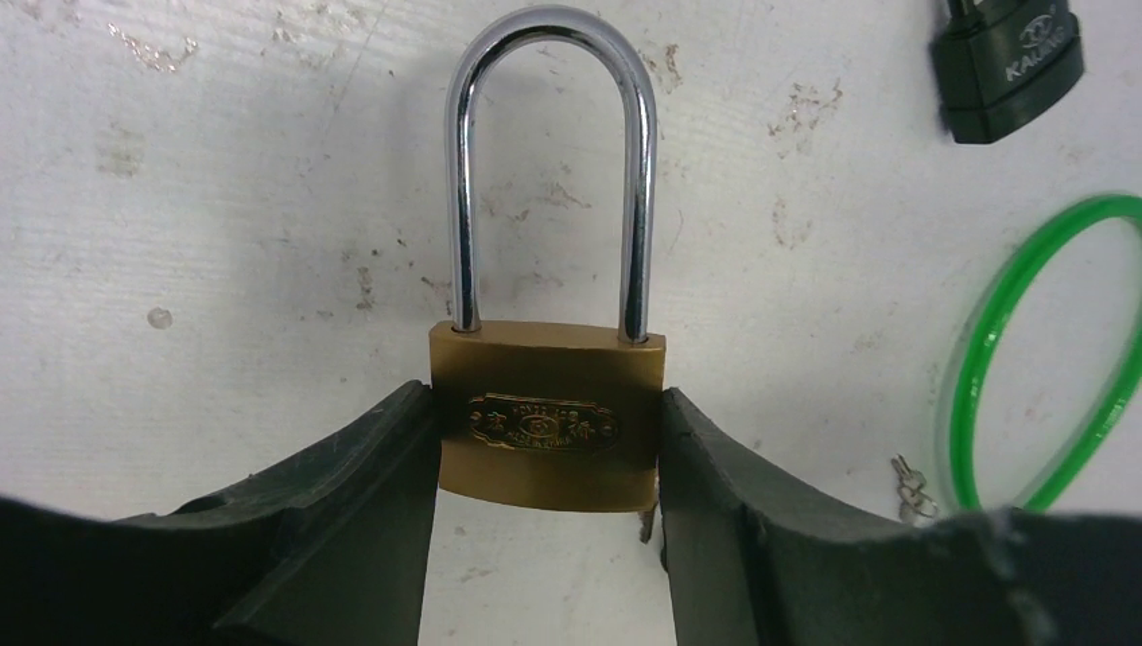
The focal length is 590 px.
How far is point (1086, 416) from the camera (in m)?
0.41
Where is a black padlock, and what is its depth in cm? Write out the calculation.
Pixel: (1010, 67)
Opposite edges: (935, 72), (1082, 72)
Size in pixels = 1082 - 935 = 147 px
True size ~ 6.0 cm
Depth = focal length * true size / size in pixels = 590 * 6.0 / 147 = 24.1 cm
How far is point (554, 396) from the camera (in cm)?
13.5
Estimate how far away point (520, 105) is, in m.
0.20
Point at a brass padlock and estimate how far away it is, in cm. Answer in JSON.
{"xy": [550, 431], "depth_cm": 13.7}
